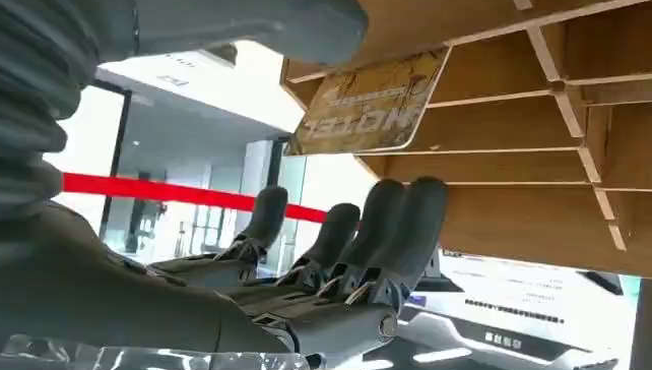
Measured from the camera, the farther of the spot at pixel x=453, y=99 and the spot at pixel x=643, y=12 is the spot at pixel x=453, y=99.
The camera is separated from the spot at pixel x=428, y=42 by 12.9 centimeters.
In camera coordinates, the spot at pixel x=469, y=334 has a depth of 632.5 centimeters.
